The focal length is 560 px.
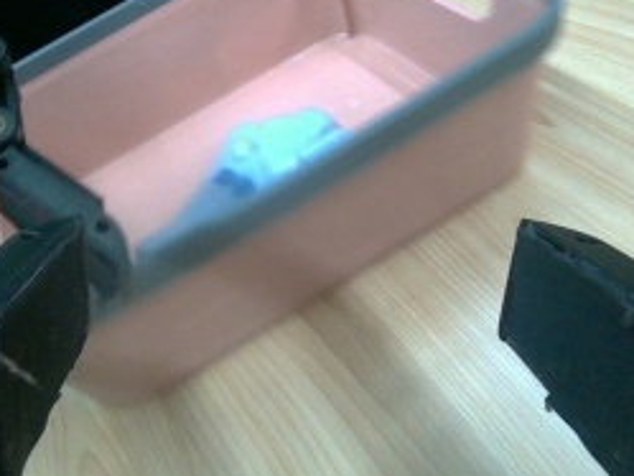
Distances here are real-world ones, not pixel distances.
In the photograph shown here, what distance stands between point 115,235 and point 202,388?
147mm

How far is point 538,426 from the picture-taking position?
0.212 m

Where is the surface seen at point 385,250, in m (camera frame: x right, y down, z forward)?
(0.030, 0.006, 0.262)

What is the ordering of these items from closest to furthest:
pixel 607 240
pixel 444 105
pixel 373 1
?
pixel 444 105 → pixel 607 240 → pixel 373 1

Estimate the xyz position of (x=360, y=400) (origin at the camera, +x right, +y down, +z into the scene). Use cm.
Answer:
(1.7, 6.6, 23.0)

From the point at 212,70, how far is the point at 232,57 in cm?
1.6

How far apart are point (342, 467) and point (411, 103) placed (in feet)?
0.452

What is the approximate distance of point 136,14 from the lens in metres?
0.310

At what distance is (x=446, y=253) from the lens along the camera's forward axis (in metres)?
0.263

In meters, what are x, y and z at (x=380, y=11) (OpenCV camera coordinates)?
(0.038, -0.140, 0.345)

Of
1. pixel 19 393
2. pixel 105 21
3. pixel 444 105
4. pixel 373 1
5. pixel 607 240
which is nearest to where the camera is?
pixel 19 393

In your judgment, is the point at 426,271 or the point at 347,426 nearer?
the point at 347,426

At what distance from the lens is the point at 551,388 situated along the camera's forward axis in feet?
0.301

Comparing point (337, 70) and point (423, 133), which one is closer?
point (423, 133)

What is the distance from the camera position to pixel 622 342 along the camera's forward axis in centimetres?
7.7

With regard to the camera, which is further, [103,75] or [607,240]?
[103,75]

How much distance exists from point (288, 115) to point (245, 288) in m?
0.155

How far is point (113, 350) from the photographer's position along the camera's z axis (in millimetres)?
206

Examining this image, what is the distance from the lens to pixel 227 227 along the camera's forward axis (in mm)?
188

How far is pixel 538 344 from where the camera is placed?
0.310 feet

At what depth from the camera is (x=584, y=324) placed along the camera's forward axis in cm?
8.4

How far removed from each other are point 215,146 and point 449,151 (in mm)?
161

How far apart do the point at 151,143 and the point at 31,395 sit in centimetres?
30.6
